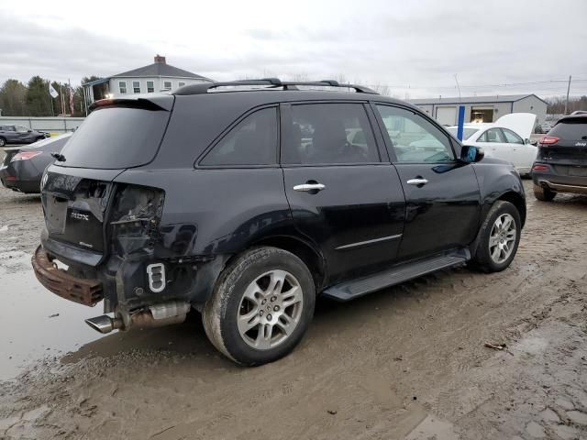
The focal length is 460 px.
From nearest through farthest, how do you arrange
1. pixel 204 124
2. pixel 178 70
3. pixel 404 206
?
pixel 204 124, pixel 404 206, pixel 178 70

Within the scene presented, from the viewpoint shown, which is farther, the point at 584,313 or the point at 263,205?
the point at 584,313

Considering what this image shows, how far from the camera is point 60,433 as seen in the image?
252cm

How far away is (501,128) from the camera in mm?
11953

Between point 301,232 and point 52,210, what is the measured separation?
1779 mm

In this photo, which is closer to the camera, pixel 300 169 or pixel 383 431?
pixel 383 431

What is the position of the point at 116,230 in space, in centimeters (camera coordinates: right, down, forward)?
(-106, 6, 275)

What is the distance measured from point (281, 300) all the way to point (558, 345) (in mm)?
2105

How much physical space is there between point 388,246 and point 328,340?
35.8 inches

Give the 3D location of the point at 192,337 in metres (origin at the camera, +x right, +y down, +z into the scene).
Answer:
(-0.80, 0.93, 3.64)

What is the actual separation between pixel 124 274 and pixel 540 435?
96.8 inches

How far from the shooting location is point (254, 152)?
3.16 m

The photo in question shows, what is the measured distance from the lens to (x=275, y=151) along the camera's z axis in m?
3.23

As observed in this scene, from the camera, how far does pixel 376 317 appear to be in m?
3.96

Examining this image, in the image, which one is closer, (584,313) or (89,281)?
(89,281)

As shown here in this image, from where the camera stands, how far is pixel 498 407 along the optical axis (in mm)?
2688

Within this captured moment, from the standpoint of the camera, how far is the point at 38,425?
2588 mm

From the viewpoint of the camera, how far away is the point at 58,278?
9.93ft

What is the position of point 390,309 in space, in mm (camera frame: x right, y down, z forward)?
(867, 801, 4121)

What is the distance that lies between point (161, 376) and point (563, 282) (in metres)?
4.00

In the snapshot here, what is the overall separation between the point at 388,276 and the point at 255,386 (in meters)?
1.50

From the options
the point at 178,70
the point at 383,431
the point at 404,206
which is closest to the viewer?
the point at 383,431

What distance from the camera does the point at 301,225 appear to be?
126 inches
